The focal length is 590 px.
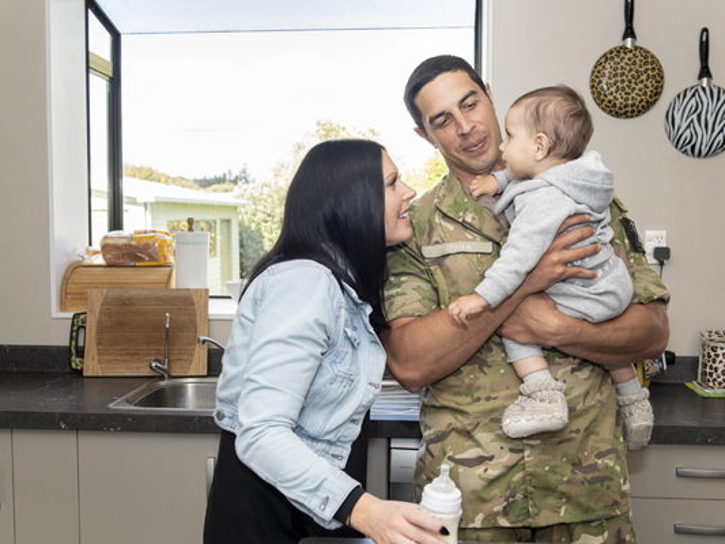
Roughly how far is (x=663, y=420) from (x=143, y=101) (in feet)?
8.32

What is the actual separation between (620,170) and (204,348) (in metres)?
1.71

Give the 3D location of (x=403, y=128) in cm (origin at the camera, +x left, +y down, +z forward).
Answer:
(-19, -65, 266)

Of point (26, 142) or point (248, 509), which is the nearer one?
point (248, 509)

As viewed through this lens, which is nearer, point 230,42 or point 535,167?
point 535,167

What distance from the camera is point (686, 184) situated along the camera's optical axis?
2.13m

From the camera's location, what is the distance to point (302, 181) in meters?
1.11

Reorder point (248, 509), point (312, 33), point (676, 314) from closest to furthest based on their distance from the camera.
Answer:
point (248, 509) < point (676, 314) < point (312, 33)

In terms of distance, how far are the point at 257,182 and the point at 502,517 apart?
6.39 ft

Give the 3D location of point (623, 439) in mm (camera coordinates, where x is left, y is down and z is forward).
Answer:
(-649, 417, 1444)

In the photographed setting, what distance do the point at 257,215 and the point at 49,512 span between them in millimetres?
1447

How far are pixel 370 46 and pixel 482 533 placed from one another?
218 centimetres

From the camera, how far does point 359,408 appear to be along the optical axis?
1.08m

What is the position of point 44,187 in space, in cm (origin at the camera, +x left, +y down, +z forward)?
(127, -34, 236)

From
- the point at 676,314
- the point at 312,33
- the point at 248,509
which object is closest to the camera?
the point at 248,509

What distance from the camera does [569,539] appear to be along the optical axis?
4.10 feet

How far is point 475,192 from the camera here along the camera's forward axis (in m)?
1.38

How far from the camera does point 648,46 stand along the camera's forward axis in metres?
2.12

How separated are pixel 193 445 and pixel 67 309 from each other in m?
0.99

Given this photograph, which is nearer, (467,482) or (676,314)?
(467,482)

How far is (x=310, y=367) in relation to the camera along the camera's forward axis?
36.2 inches

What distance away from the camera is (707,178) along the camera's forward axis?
2.13 metres

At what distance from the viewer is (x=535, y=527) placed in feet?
4.09
